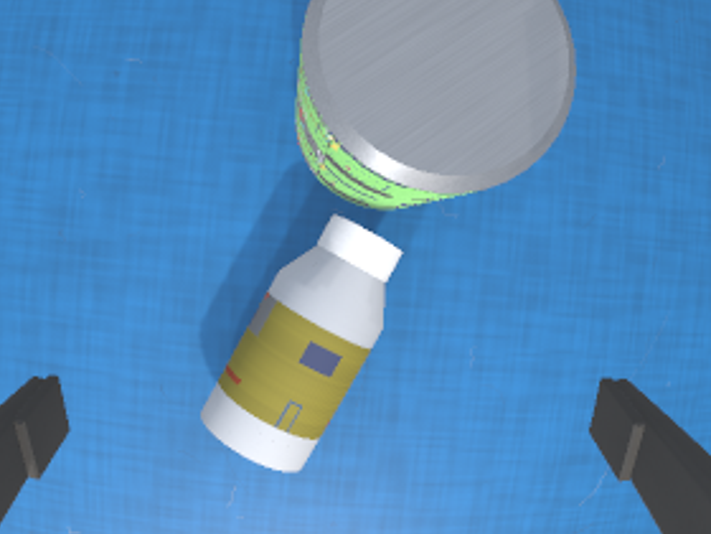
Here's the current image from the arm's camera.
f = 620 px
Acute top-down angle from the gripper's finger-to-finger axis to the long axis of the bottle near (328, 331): 61 degrees
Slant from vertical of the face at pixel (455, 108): 90 degrees
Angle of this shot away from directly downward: 7 degrees
